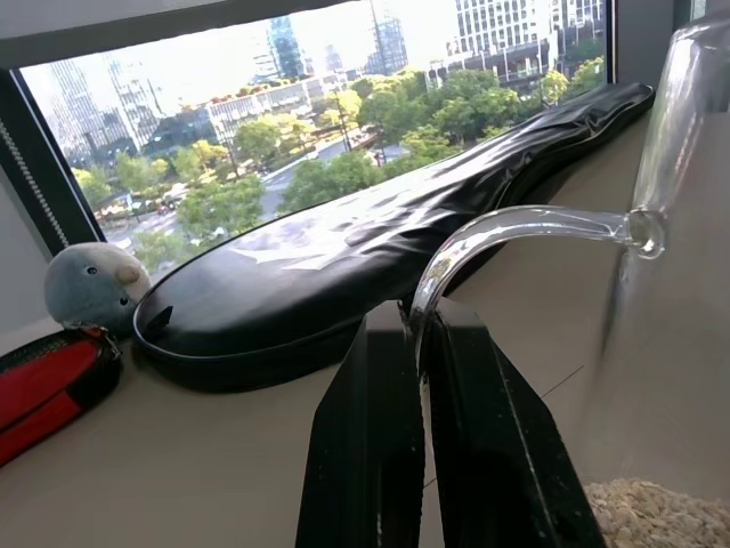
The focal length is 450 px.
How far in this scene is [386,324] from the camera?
0.080 meters

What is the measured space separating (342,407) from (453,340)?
0.021 meters

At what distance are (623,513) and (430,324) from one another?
0.243 feet

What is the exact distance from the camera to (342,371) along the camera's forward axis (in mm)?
73

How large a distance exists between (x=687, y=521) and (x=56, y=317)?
0.311 meters

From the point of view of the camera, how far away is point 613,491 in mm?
116

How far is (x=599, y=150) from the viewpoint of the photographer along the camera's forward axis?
365 mm

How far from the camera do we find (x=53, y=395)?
0.211 m

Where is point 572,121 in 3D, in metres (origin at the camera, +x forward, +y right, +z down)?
(0.364, 0.161, -0.125)

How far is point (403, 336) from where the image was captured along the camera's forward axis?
0.252 feet

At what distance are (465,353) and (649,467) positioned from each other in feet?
0.272

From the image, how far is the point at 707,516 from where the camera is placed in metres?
0.107

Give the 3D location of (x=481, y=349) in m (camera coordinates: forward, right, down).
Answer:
(0.073, 0.018, 0.012)

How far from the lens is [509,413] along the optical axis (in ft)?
0.207

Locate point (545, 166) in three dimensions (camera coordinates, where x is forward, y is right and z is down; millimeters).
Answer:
(315, 121, -77)

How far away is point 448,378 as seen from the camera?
69mm

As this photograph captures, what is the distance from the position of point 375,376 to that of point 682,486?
0.097 meters

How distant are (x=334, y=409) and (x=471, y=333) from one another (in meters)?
0.026
